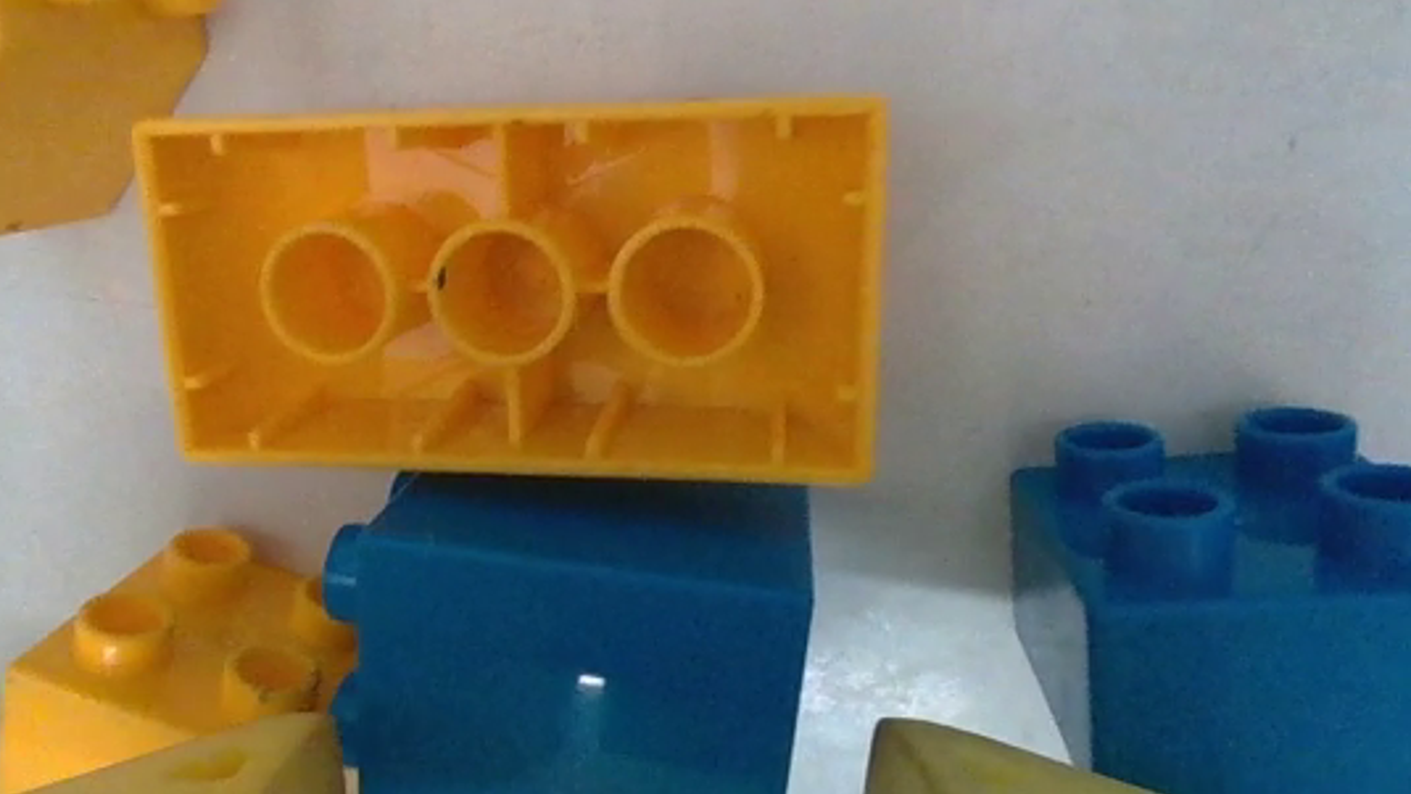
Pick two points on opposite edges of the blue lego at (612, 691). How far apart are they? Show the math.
Real span ~ 3.9 cm
Edges: (351, 679), (797, 700)
Apparent span = sqrt((797 - 351)**2 + (700 - 679)**2) = 446 px
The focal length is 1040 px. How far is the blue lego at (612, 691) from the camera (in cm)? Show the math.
Depth = focal length * real span / apparent span = 1040 * 3.9 / 446 = 9.1 cm
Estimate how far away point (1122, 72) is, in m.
0.095
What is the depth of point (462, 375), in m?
0.097
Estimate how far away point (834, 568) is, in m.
0.114
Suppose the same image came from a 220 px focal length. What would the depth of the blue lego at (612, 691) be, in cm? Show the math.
Depth = focal length * real span / apparent span = 220 * 3.9 / 446 = 1.9 cm
